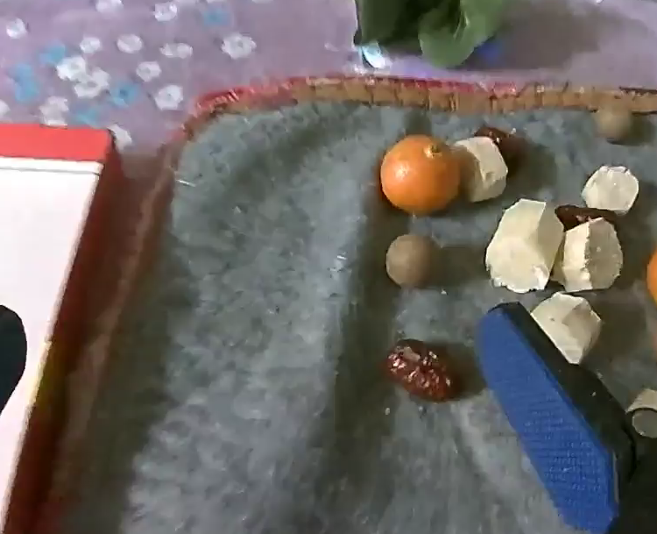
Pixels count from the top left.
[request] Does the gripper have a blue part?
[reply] Yes, the gripper has a blue part.
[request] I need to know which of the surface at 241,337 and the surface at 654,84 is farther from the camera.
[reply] the surface at 654,84
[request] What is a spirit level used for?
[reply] A spirit level is used to check whether a surface is horizontal or vertical.
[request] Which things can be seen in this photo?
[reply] The photo shows orange fruit, pale off-white chunks, wrinkled reddish-brown items, small brown balls, green leaves, a red-edged white object and part of a gripper.
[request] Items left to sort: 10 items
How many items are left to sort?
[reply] There are 10 items left to sort.
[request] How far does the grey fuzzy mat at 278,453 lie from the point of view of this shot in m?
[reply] 0.145 m
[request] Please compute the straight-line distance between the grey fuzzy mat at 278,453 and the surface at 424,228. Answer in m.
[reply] 0.095 m
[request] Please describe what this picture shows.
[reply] A gripper with a blue pad reaches over a grey fuzzy surface on which orange fruit, pale chunks and small brown items are scattered, with a purple floral cloth behind it.
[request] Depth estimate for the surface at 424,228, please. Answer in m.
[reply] 0.195 m
